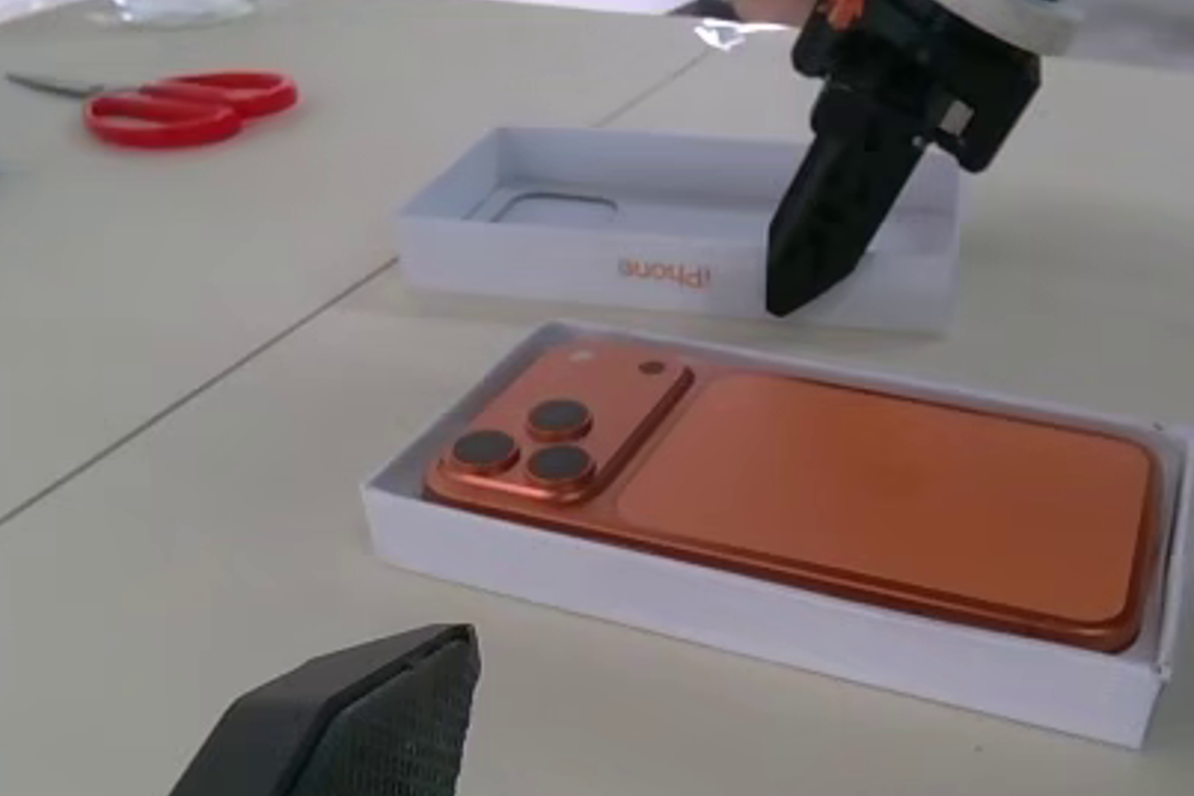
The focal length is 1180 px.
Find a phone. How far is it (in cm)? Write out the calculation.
Position in the image: (931, 509)
Edges: (475, 416), (1157, 552)
Span in the image = sqrt((1157 - 475)^2 + (552 - 416)^2) = 695 px
Actual span: about 15.8 cm
Depth = focal length * actual span / span in the image = 1180 * 15.8 / 695 = 26.8 cm
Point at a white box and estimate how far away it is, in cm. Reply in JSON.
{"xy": [1029, 681], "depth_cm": 22.4}
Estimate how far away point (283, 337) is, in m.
0.364
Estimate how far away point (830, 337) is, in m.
0.361
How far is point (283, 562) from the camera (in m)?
0.272
